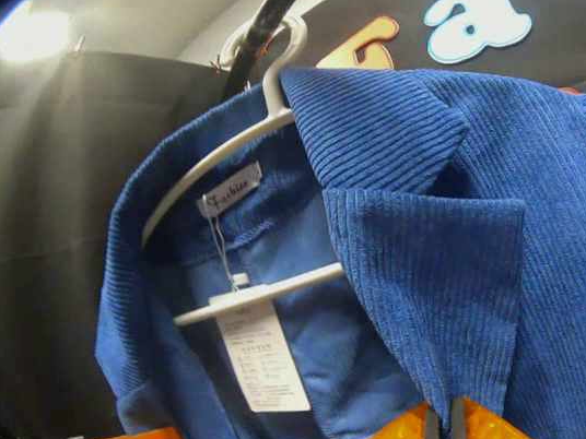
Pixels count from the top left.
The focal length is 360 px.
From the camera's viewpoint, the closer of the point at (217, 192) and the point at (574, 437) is the point at (574, 437).
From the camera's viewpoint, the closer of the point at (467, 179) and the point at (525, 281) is the point at (525, 281).
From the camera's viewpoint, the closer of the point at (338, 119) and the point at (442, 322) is the point at (442, 322).
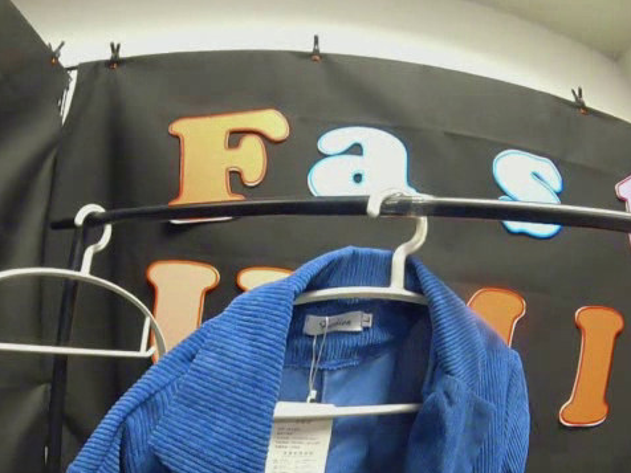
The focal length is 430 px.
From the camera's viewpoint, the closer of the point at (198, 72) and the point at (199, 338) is the point at (199, 338).
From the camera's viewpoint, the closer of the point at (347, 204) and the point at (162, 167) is the point at (347, 204).
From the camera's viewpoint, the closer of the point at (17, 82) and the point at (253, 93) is the point at (17, 82).
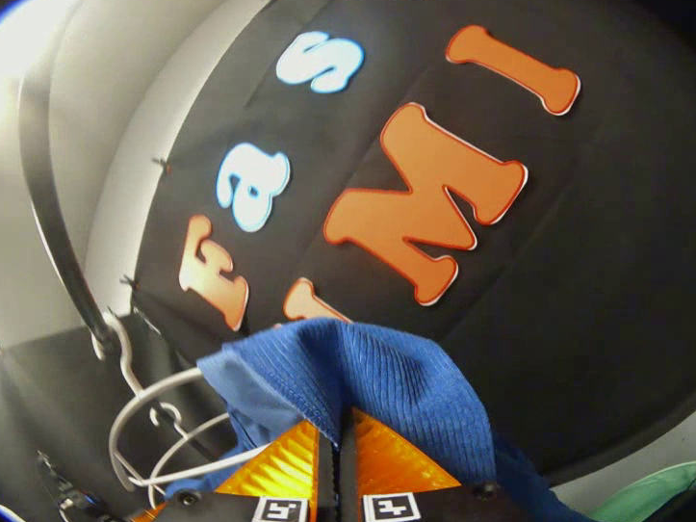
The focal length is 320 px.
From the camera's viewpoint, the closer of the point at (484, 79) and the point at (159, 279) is the point at (484, 79).
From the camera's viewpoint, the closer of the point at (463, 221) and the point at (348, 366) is the point at (348, 366).
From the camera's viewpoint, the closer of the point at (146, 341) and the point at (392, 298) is the point at (392, 298).
